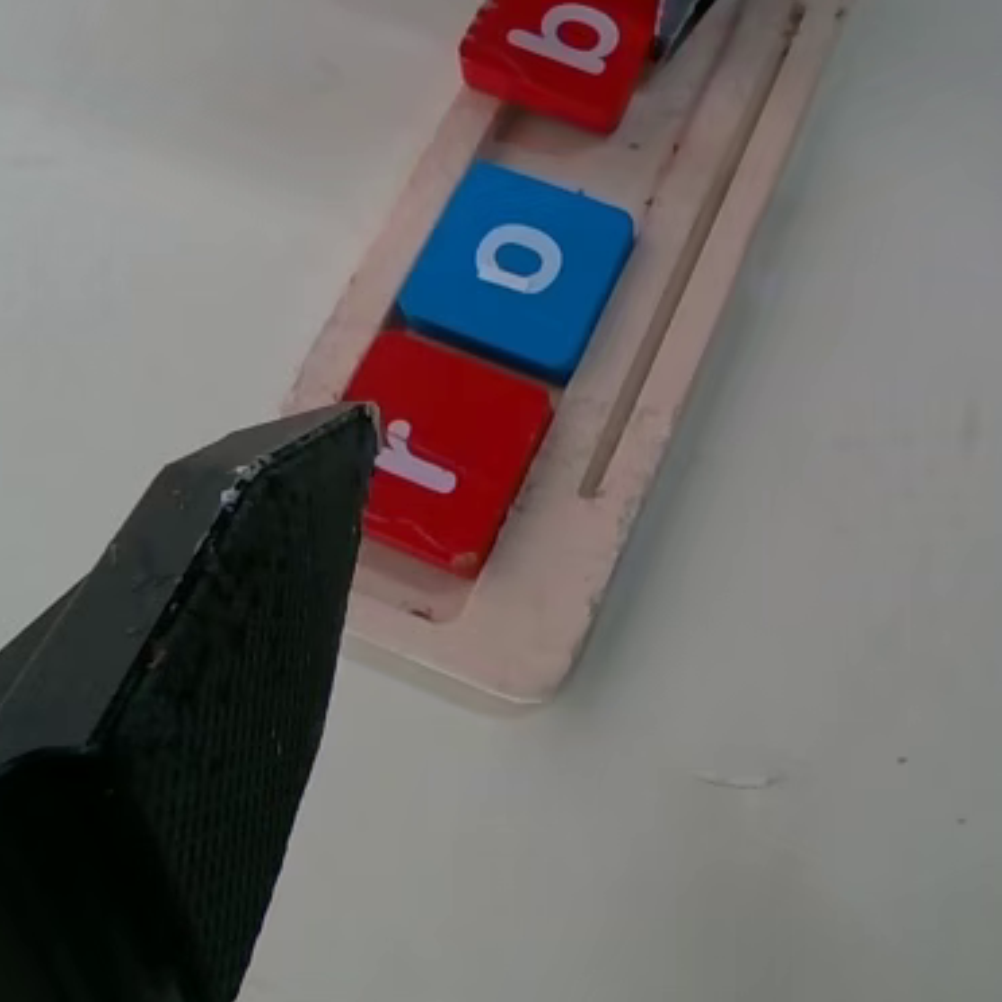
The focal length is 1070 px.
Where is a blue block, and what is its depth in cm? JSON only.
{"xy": [515, 276], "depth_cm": 17.5}
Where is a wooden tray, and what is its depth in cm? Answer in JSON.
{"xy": [693, 157], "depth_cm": 19.1}
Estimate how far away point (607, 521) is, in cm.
16.5
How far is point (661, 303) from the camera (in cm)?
17.9
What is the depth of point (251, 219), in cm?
18.7
